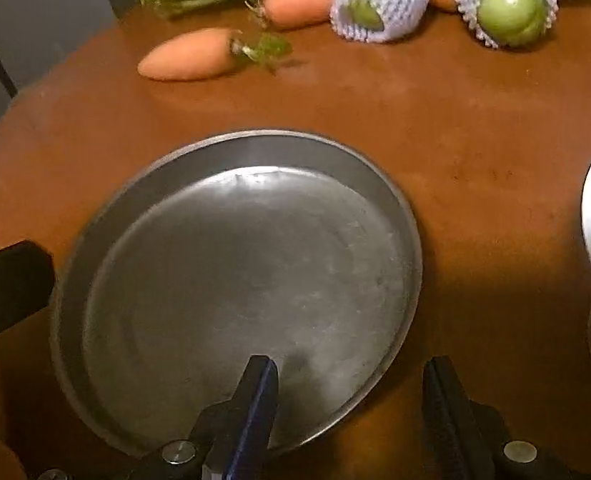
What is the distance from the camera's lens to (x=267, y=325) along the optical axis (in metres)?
0.152

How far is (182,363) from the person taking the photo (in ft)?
0.482

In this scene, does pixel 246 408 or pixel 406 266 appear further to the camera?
pixel 406 266

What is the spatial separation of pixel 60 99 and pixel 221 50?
0.182 m

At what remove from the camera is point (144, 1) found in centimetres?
35.4

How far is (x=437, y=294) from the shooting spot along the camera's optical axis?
147 mm

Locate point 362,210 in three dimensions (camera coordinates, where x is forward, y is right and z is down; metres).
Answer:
(0.169, 0.026, -0.012)

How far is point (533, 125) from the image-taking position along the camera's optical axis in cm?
18.9

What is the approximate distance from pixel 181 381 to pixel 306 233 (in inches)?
2.86

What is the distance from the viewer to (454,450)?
3.13 inches

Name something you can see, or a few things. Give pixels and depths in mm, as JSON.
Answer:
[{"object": "round metal plate", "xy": [240, 281], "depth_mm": 165}]

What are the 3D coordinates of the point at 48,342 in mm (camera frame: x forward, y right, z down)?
(174, -114, 45)

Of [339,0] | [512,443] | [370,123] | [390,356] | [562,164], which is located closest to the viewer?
[512,443]

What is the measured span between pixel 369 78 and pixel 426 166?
81 mm

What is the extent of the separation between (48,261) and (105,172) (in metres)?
0.145

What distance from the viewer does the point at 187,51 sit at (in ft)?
0.871

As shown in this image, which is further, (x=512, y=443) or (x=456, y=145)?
(x=456, y=145)

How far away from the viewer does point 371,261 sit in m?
0.157
